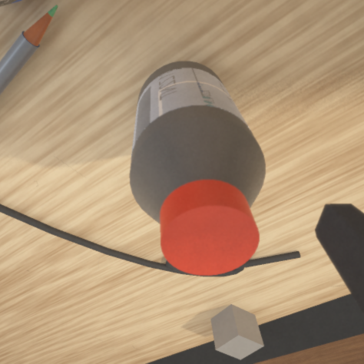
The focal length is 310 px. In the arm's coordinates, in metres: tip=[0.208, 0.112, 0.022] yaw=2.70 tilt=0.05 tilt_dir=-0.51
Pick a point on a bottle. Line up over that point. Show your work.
Bottle: pixel (196, 169)
Where the gripper would land: (143, 142)
Error right in the picture ≈ 0.018 m
Error up in the picture ≈ 0.000 m
Picture right, in the arm's axes = (cos(yaw), sin(yaw)) = (cos(2.70), sin(2.70)) = (-0.904, 0.427)
Picture up, in the arm's axes = (-sin(yaw), cos(yaw)) = (-0.427, -0.904)
Move = error right × picture right + error up × picture up = 0.018 × (-0.904, 0.427) + 0.000 × (-0.427, -0.904) = (-0.016, 0.008) m
Target = tip + move = (0.208, 0.112) + (-0.016, 0.008) = (0.192, 0.120) m
Distance to move = √((-0.016)² + 0.008²) = 0.018 m
Lined up before the move (within 0.02 m)? 0.018 < 0.02, so yes
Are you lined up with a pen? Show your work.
Pen: pixel (0, 77)
Where the gripper would land: (143, 142)
Error right in the picture ≈ -0.080 m
Error up in the picture ≈ 0.004 m
Picture right, in the arm's axes = (cos(yaw), sin(yaw)) = (cos(2.70), sin(2.70)) = (-0.904, 0.427)
Picture up, in the arm's axes = (-sin(yaw), cos(yaw)) = (-0.427, -0.904)
Move = error right × picture right + error up × picture up = -0.080 × (-0.904, 0.427) + 0.004 × (-0.427, -0.904) = (0.071, -0.038) m
Target = tip + move = (0.208, 0.112) + (0.071, -0.038) = (0.279, 0.074) m
Distance to move = √(0.071² + (-0.038)²) = 0.081 m
Lined up (within 0.02 m)? 0.081 ≥ 0.02, so no
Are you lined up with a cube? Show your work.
Cube: pixel (236, 331)
Where the gripper would land: (143, 142)
Error right in the picture ≈ 0.079 m
Error up in the picture ≈ -0.214 m
Picture right, in the arm's axes = (cos(yaw), sin(yaw)) = (cos(2.70), sin(2.70)) = (-0.904, 0.427)
Picture up, in the arm's axes = (-sin(yaw), cos(yaw)) = (-0.427, -0.904)
Move = error right × picture right + error up × picture up = 0.079 × (-0.904, 0.427) + (-0.214) × (-0.427, -0.904) = (0.020, 0.227) m
Target = tip + move = (0.208, 0.112) + (0.020, 0.227) = (0.228, 0.339) m
Distance to move = √(0.020² + 0.227²) = 0.228 m
Lined up (within 0.02 m)? 0.228 ≥ 0.02, so no
